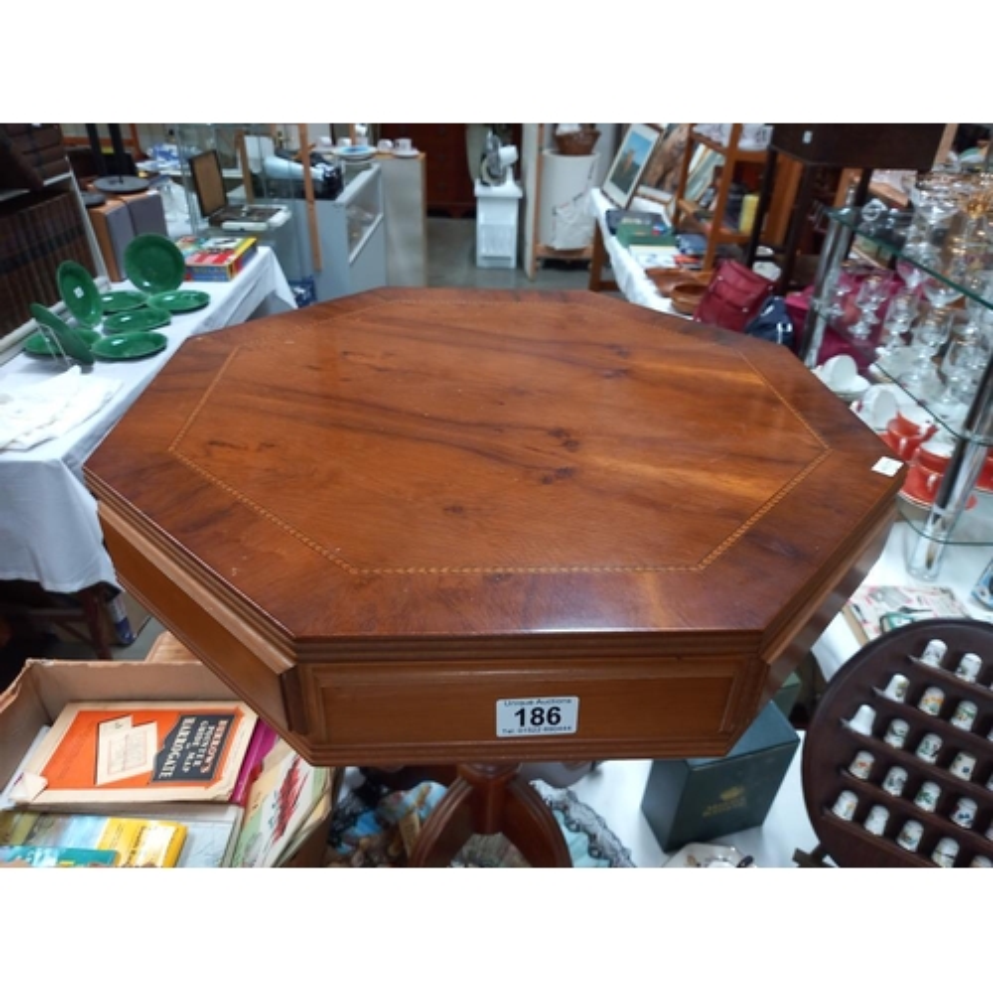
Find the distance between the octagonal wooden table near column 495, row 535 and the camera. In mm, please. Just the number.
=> 655
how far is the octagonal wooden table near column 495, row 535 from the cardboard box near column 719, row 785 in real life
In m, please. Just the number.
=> 0.363
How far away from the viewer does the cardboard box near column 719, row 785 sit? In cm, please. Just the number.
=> 86.3
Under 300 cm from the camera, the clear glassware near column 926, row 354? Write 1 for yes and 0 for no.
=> 1
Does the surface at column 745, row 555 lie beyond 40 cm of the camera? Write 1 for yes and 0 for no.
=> 1
